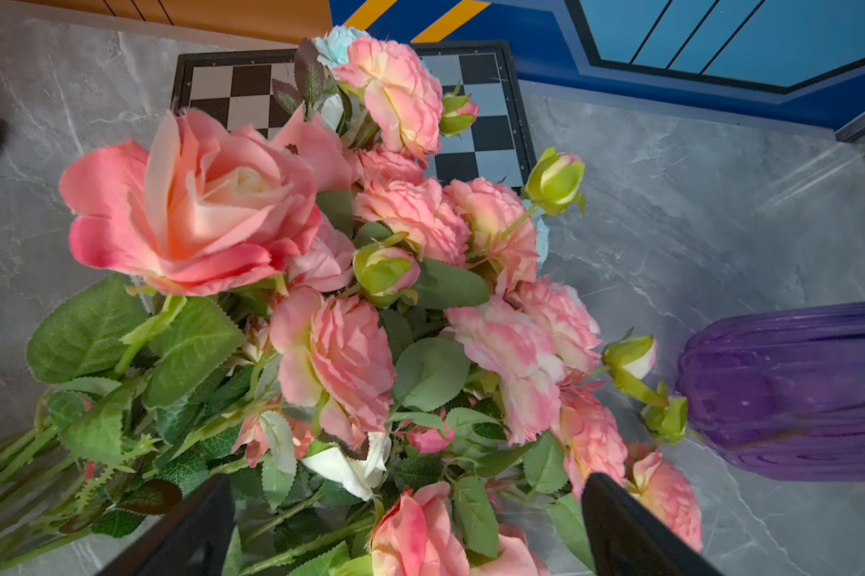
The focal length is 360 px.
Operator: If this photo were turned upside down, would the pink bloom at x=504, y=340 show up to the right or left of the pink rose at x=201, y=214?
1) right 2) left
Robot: 2
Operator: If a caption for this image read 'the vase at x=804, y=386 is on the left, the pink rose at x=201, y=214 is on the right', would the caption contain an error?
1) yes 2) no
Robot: 1
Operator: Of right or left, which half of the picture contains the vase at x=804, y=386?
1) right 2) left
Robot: 1
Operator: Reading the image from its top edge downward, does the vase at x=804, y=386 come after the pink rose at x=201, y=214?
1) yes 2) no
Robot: 1
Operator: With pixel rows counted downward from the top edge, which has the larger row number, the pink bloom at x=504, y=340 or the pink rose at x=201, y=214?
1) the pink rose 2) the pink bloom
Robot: 2
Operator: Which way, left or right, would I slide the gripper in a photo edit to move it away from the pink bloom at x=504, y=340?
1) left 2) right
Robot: 1
